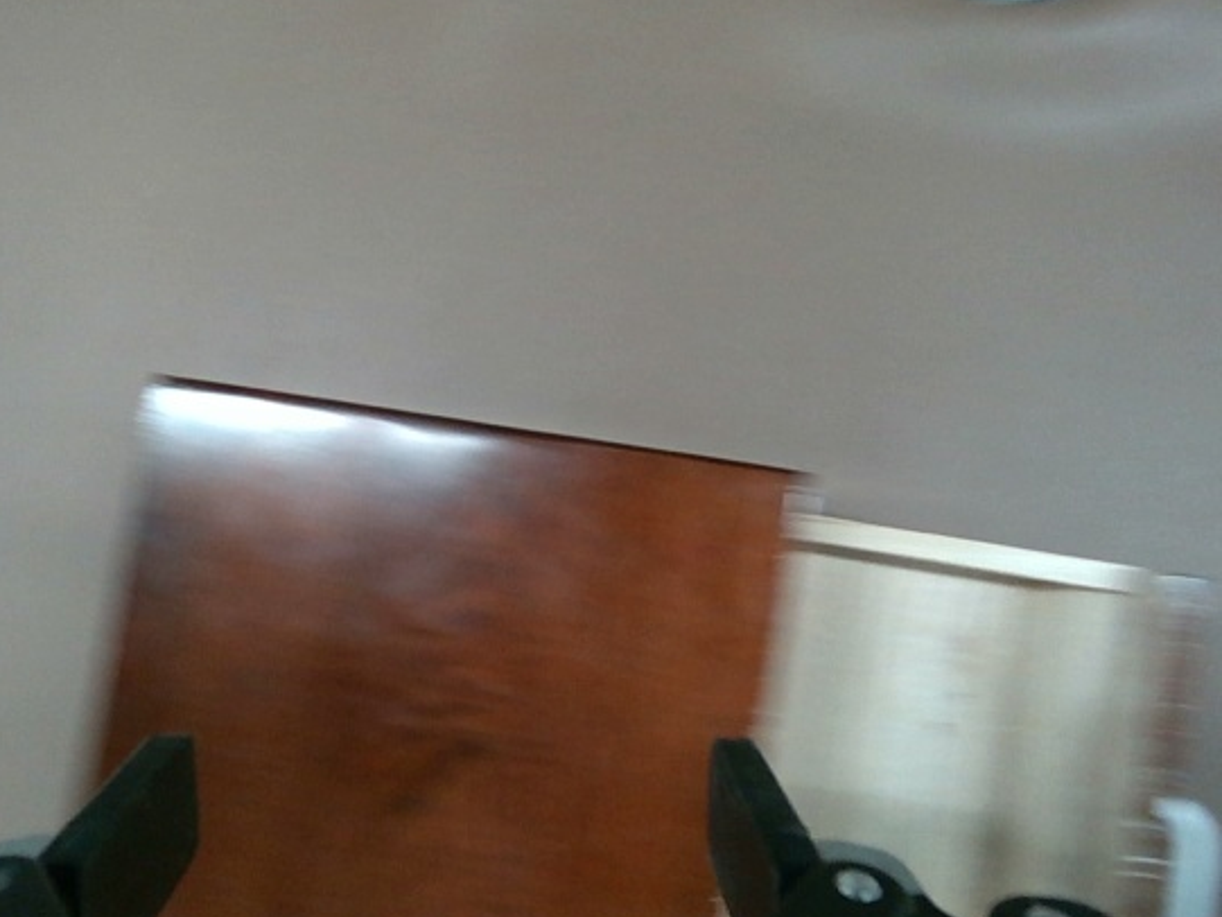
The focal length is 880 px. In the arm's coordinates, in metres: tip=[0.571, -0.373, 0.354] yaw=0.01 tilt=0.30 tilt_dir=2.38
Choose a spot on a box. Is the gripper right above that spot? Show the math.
Box: pixel (457, 647)
Going straight down, the gripper lands at: (571, 677)
Error right in the picture: about -0.042 m
Error up in the picture: about 0.010 m
Picture right, in the arm's axes = (cos(yaw), sin(yaw)) = (cos(0.01), sin(0.01)) = (1.000, 0.010)
Picture up, in the arm's axes = (-sin(yaw), cos(yaw)) = (-0.010, 1.000)
Move = error right * picture right + error up * picture up = -0.042 * (1.000, 0.010) + 0.010 * (-0.010, 1.000) = (-0.042, 0.010) m
Target = tip + move = (0.571, -0.373) + (-0.042, 0.010) = (0.529, -0.363) m
Distance to move = sqrt((-0.042)^2 + 0.010^2) = 0.043 m
Lined up (within 0.02 m)? 0.043 >= 0.02, so no
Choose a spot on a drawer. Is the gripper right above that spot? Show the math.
Drawer: pixel (952, 692)
Going straight down, the gripper lands at: (571, 677)
Error right in the picture: about 0.147 m
Error up in the picture: about -0.016 m
Picture right, in the arm's axes = (cos(yaw), sin(yaw)) = (cos(0.01), sin(0.01)) = (1.000, 0.010)
Picture up, in the arm's axes = (-sin(yaw), cos(yaw)) = (-0.010, 1.000)
Move = error right * picture right + error up * picture up = 0.147 * (1.000, 0.010) + (-0.016) * (-0.010, 1.000) = (0.147, -0.015) m
Target = tip + move = (0.571, -0.373) + (0.147, -0.015) = (0.718, -0.388) m
Distance to move = sqrt(0.147^2 + (-0.015)^2) = 0.148 m
Lined up (within 0.02 m)? 0.148 >= 0.02, so no
